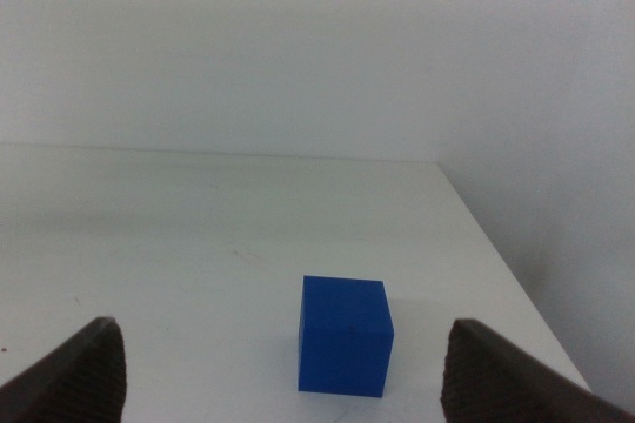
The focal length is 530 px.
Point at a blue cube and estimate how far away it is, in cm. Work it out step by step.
Location: (345, 321)
Edges: (341, 393), (350, 280)
Size in the image = √((350 - 341)² + (393 - 280)²) = 113 px
Actual size ≈ 6.6 cm
Depth = focal length · actual size / size in the image = 530 · 6.6 / 113 = 31.0 cm
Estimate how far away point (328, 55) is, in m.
0.597
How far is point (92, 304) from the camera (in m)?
0.380
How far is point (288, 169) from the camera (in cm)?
61.5
